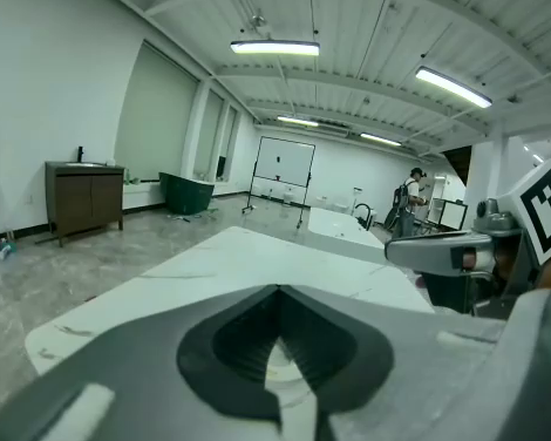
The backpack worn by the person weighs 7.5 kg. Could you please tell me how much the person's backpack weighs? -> The person's backpack weighs 7.5 kg.
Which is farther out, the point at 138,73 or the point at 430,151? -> Looks like the point at 430,151.
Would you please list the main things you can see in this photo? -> I can see a white marble-patterned tabletop, a dark green tub, a brown cabinet, a whiteboard on a stand, a person with a backpack, and parts of a gripper.
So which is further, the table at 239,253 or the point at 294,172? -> My answer is the point at 294,172.
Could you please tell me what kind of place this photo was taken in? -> It was taken in a large indoor room with white walls, a grey floor and a white ceiling with exposed beams.
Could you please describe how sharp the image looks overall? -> Slightly soft and blurry
